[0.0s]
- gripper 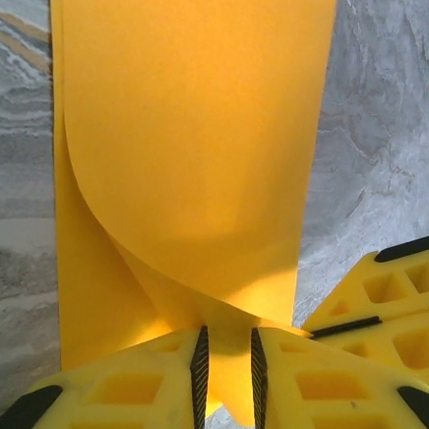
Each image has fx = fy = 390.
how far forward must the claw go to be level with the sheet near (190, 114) around 2.5 centimetres
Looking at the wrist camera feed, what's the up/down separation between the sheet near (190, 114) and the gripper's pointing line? up: 5.1 centimetres
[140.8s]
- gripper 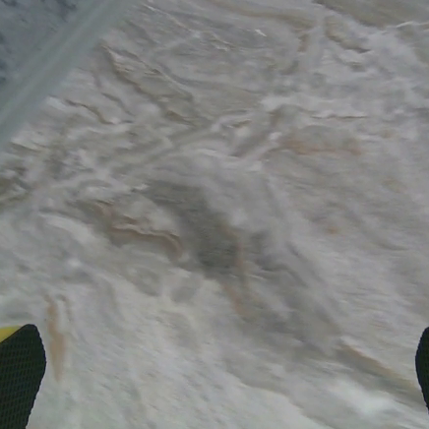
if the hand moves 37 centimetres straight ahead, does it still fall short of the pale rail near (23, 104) no
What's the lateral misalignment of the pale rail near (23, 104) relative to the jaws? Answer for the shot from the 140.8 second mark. left: 17.0 centimetres
